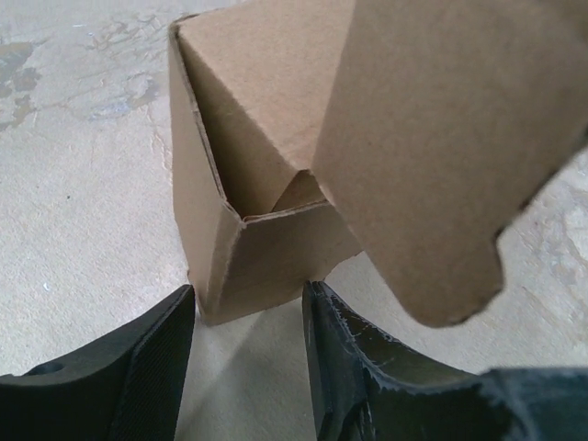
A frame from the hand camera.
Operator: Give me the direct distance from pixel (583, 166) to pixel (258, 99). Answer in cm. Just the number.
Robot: 22.2
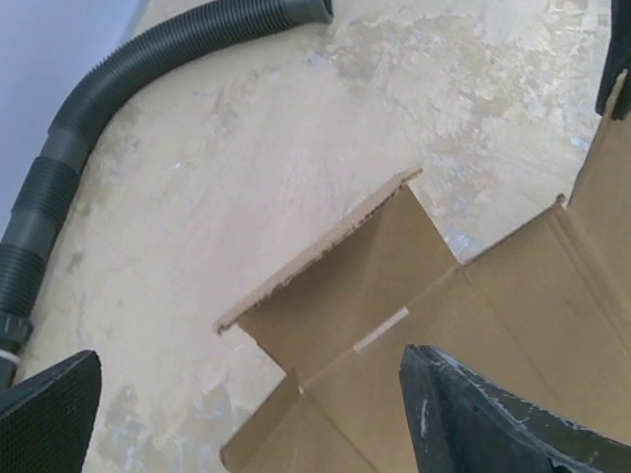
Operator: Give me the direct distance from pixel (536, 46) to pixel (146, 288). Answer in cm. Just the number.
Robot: 39.6
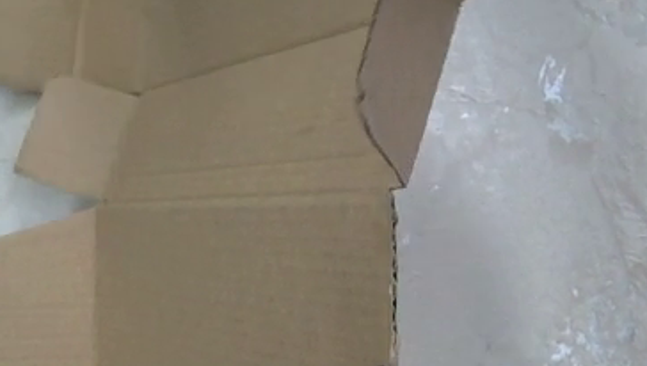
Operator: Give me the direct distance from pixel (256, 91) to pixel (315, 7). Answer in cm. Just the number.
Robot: 3.3
